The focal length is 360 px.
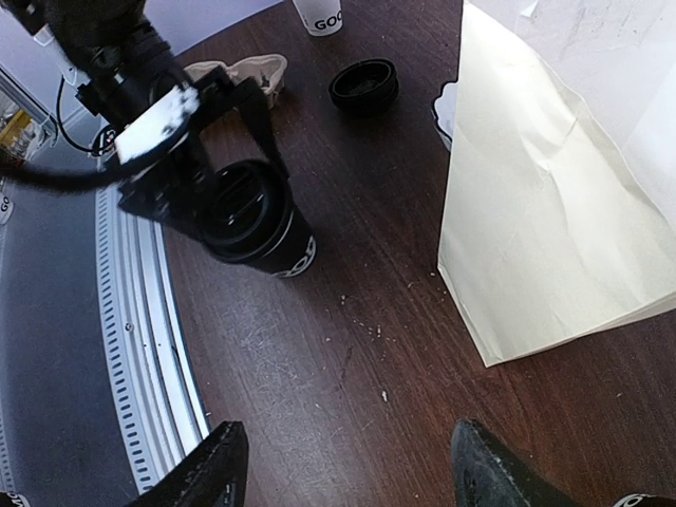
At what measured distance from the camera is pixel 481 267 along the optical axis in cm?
21.3

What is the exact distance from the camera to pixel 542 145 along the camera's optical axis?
10.2cm

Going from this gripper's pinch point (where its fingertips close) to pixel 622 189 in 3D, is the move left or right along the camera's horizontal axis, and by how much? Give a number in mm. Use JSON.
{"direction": "right", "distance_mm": 71}

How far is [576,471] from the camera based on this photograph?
23.8 centimetres

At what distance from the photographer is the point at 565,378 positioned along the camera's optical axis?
27.5 cm

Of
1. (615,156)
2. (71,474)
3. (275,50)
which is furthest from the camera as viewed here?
(275,50)

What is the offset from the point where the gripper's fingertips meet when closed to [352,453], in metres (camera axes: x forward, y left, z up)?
(0.200, -0.006, -0.130)

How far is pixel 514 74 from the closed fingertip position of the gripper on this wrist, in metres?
0.123

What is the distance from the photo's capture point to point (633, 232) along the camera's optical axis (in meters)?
0.074

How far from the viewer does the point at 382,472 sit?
0.280 meters

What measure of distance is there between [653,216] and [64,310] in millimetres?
620

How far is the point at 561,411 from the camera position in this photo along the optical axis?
26.5 centimetres

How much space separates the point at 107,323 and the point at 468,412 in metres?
0.442

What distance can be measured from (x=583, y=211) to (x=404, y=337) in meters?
0.249

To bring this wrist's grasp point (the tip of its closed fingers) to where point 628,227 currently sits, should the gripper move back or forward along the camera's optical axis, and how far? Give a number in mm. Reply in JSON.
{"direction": "back", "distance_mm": 17}

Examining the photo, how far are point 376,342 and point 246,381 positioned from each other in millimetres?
137

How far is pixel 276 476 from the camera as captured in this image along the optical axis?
29.4cm

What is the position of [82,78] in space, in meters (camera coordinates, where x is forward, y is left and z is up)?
(0.169, 0.167, 0.110)

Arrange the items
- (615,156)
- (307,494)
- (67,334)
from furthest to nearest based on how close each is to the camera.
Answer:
(67,334), (307,494), (615,156)

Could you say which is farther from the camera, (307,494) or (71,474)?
(71,474)

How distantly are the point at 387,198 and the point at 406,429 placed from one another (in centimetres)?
23.6

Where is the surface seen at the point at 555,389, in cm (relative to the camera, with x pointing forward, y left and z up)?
(27.4, -19.5, -12.7)

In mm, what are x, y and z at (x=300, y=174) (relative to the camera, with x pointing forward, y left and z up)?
(420, 51, 91)

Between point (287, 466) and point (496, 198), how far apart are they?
0.974 feet

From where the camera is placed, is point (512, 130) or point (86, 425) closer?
point (512, 130)

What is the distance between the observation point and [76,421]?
350mm

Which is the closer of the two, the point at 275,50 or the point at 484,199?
the point at 484,199
